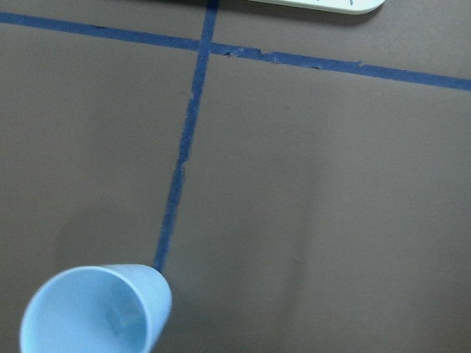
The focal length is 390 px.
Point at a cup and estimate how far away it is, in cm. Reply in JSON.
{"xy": [92, 309], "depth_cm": 28.6}
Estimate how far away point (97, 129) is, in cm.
32.7
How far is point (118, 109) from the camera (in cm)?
32.9
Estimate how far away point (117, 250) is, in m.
0.313
